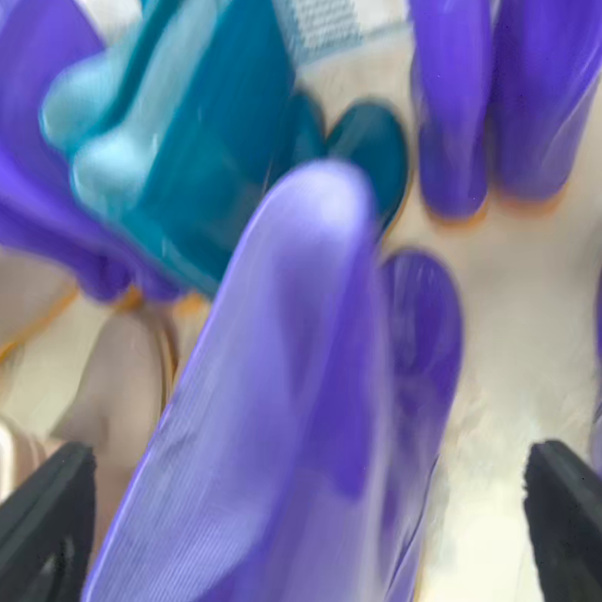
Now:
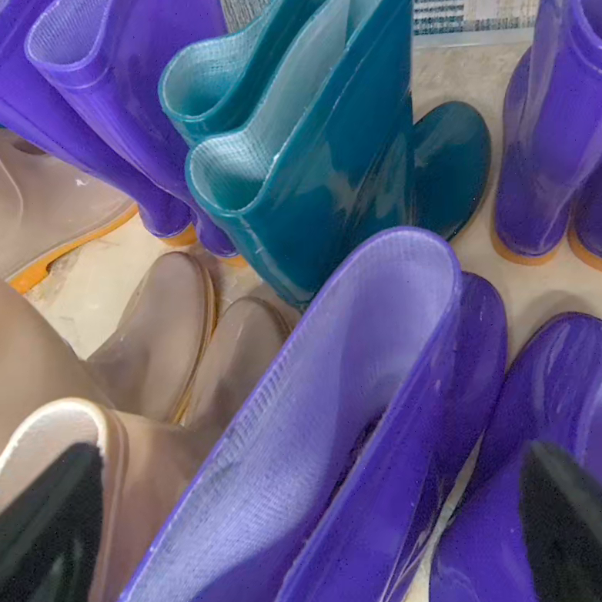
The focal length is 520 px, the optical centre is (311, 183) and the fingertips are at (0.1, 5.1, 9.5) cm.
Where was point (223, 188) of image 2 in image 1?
[112, 191]
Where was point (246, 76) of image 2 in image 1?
[121, 83]
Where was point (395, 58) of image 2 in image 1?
[268, 40]
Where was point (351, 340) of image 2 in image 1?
[282, 295]
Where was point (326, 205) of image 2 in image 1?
[228, 192]
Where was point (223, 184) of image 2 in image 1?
[111, 187]
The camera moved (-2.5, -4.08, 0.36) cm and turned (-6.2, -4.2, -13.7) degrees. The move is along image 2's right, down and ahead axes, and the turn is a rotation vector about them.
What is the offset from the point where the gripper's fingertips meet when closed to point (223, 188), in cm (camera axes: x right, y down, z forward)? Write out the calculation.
In image 1: (112, 191)
Lens distortion: small
Without the rotation = (112, 191) rotated by (6.2, 4.2, 13.7) degrees = (163, 93)
Shift in y = 93 - 188 = -95 px
Pixels from centre = 93 - 183 = -90 px
Depth = (focal length * move down - pixels from centre * move ahead) / shift = (520 * (-4.08) - (-90) * 0.36) / (-95) = (-2121.6 - (-32.4)) / (-95) = -2089.2 / (-95) = 22.0 cm
Right of the camera = (x - centre x) * depth / focal length = (223 - 311) * 22.0 / 520 = -3.7 cm
Down from the camera = (y - centre y) * depth / focal length = (188 - 183) * 22.0 / 520 = 0.2 cm
From the fingertips = (right, down, depth) - fingertips = (-3.7, 0.2, 22.0) - (0.1, 5.1, 9.5) = (-3.8, -4.9, 12.5) cm
Between the fingers? no
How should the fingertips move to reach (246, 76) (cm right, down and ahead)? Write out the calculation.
In image 1: (121, 83)
Lens distortion: small
Without the rotation = (121, 83) rotated by (6.2, 4.2, 13.7) degrees = (193, -12)
Shift in y = -12 - 76 = -88 px
Pixels from centre = -12 - 183 = -195 px
Depth = (focal length * move down - pixels from centre * move ahead) / shift = (520 * (-4.08) - (-195) * 0.36) / (-88) = (-2121.6 - (-70.2)) / (-88) = -2051.4 / (-88) = 23.3 cm
Right of the camera ~ -2.9 cm
Down from the camera ~ -4.5 cm
From the fingertips = (right, down, depth) - fingertips = (-2.9, -4.5, 23.3) - (0.1, 5.1, 9.5) = (-3.0, -9.6, 13.8) cm
Between the fingers? no
